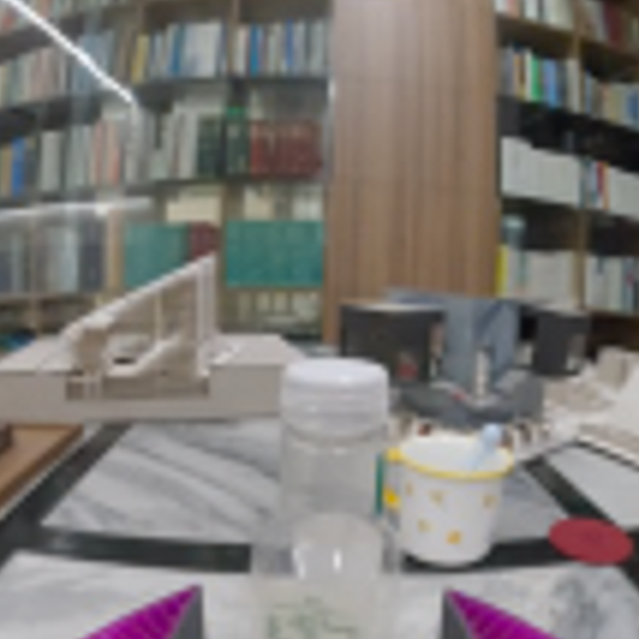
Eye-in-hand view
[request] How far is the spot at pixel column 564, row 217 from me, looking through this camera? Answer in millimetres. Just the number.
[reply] 2501
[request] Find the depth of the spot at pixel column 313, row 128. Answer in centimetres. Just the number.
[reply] 218.2
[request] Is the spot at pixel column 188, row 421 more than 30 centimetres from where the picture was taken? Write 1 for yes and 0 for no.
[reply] 1
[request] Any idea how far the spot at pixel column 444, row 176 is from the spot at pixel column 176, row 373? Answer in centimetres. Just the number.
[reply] 178.2
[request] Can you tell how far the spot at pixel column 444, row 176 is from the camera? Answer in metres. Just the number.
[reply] 2.215
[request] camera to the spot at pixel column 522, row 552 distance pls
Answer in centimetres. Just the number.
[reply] 41.4
